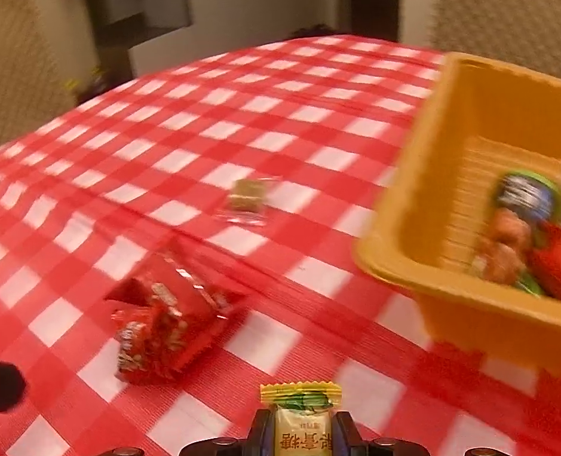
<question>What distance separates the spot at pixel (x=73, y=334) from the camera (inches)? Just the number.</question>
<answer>8.3</answer>
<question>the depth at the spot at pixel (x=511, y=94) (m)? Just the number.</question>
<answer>0.313</answer>
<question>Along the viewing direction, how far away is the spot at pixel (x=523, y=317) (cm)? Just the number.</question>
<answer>12.5</answer>
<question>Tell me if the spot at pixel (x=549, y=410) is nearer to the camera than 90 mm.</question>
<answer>no</answer>
